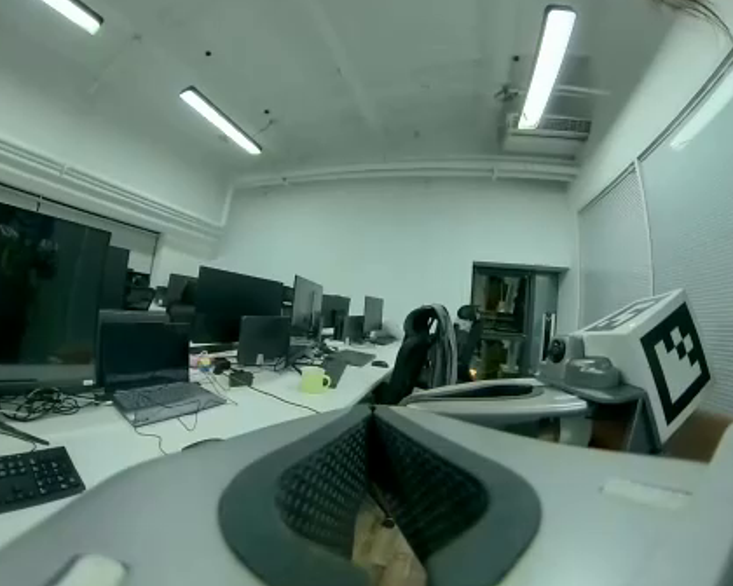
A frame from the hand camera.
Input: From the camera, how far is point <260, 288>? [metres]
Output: roughly 1.47 m
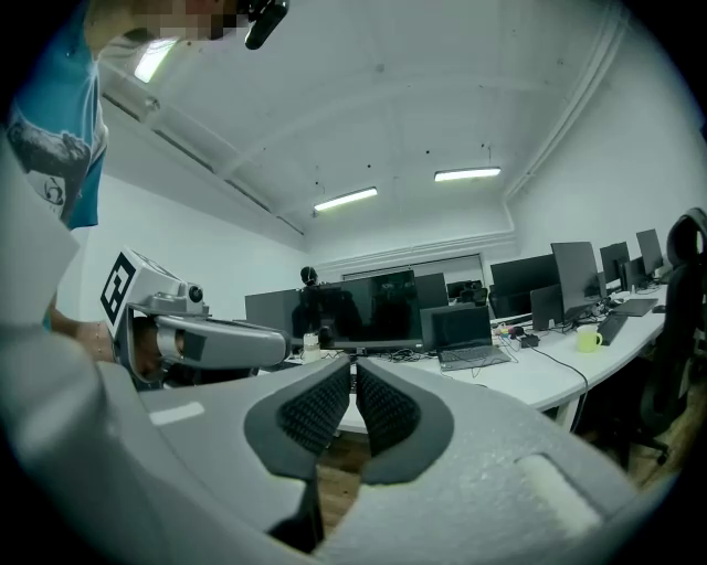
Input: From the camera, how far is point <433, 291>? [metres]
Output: roughly 1.05 m
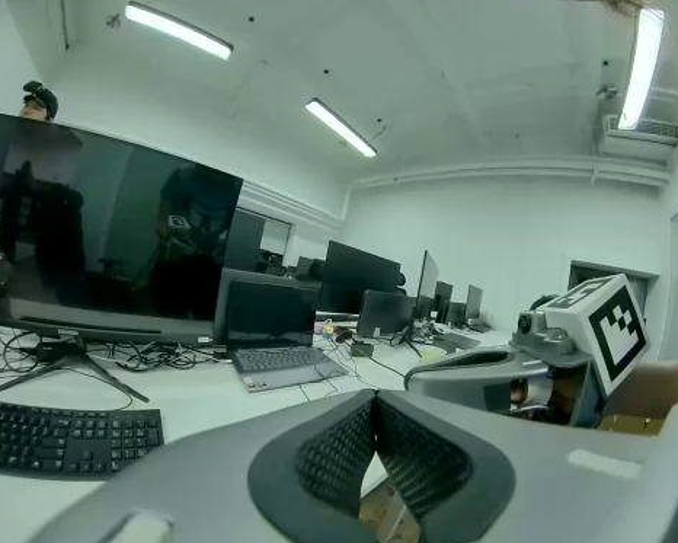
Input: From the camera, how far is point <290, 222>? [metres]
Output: roughly 3.94 m
